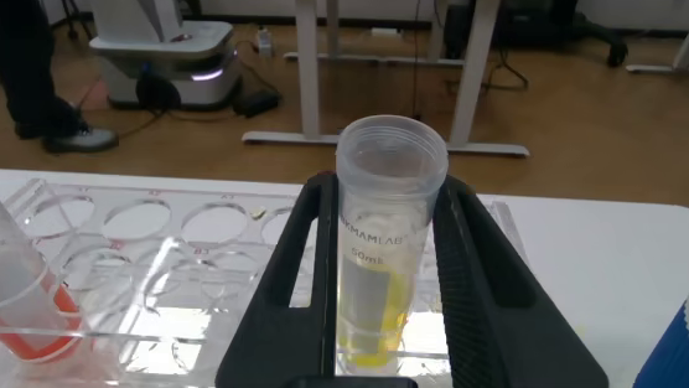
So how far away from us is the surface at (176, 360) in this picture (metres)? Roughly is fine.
It's about 0.20m away.
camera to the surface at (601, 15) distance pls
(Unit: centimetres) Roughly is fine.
Looks like 284cm.
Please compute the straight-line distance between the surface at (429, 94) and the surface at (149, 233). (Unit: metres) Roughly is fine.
Roughly 2.04m in a straight line.
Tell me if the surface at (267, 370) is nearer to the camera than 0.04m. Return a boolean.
false
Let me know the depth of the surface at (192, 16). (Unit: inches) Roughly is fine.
Somewhere near 110in.
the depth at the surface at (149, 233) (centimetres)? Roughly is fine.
20cm, roughly.
